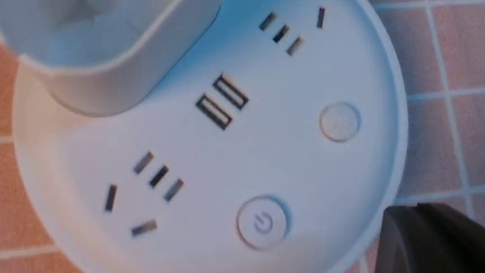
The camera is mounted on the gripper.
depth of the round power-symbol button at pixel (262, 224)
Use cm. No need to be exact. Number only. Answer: 15
